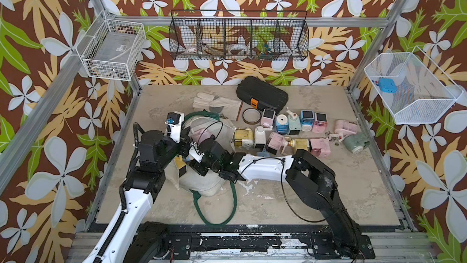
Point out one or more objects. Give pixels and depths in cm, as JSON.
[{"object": "green pencil sharpener", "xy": [294, 128], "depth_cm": 100.0}, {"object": "green sharpener in bag", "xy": [356, 142], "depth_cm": 96.1}, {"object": "white tape roll in basket", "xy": [236, 48], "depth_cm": 100.4}, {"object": "black base rail", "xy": [216, 241], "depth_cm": 77.4}, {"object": "black hard case", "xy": [260, 94], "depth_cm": 112.9}, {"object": "black wire basket", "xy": [233, 35], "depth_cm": 99.5}]
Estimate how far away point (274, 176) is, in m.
0.578
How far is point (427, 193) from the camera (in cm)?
77.7
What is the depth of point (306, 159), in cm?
55.3
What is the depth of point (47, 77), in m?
0.656
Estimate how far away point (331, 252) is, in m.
0.744
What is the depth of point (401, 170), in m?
0.902
